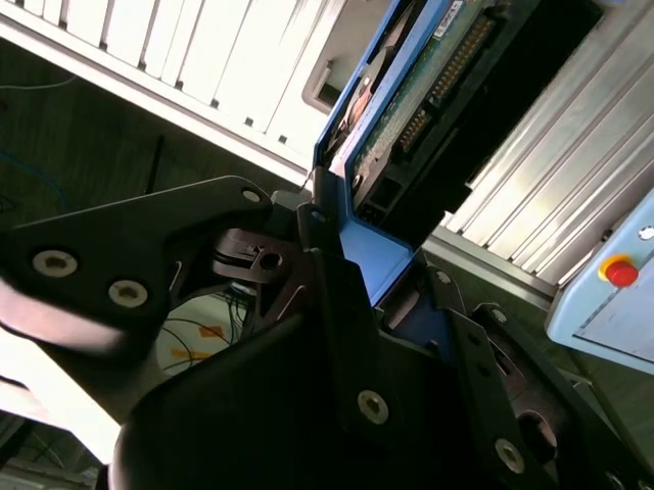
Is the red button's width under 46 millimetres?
Yes.
